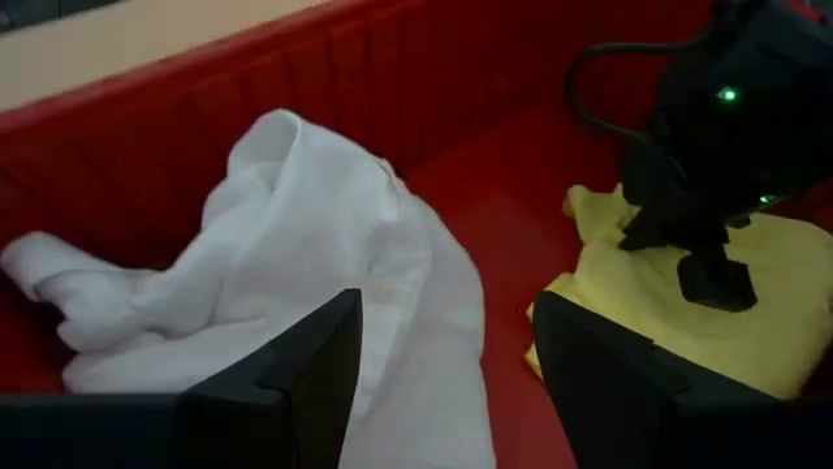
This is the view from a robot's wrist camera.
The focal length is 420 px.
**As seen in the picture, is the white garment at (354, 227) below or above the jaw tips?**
above

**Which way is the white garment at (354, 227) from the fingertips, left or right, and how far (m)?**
left 0.05

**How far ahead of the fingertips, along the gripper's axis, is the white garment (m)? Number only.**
0.14

